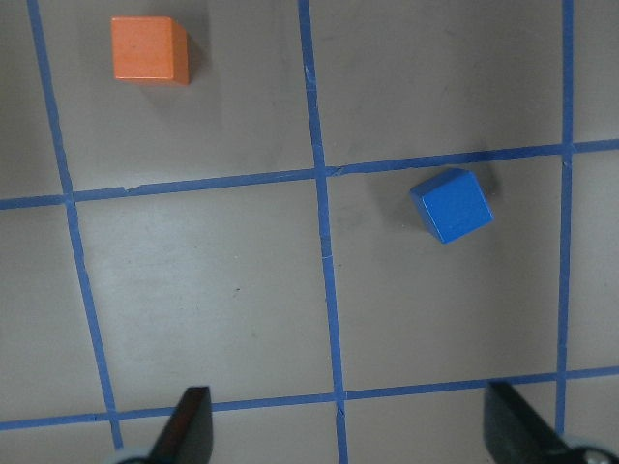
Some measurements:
What vertical jog, in the tool frame, puts the fingertips in line with the blue block?
Up by 5.9 centimetres.
Report the distance the blue block lies ahead of the fingertips along the gripper's heading.
~23.4 centimetres.
quick check: the blue block left or right of the tool tip
Right.
